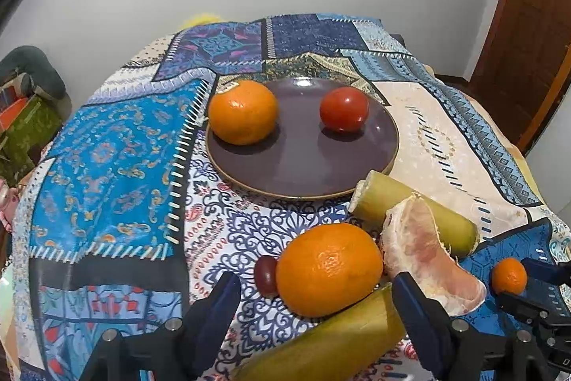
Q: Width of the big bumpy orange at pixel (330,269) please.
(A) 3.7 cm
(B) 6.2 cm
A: (B) 6.2 cm
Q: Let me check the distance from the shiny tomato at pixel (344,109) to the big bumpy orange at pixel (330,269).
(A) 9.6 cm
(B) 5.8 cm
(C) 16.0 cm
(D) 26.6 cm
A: (C) 16.0 cm
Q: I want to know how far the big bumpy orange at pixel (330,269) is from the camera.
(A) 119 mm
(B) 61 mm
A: (A) 119 mm
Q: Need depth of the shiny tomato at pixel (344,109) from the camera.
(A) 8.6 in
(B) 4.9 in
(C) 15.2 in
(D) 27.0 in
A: (A) 8.6 in
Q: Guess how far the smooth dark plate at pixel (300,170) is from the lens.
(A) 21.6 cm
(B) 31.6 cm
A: (A) 21.6 cm
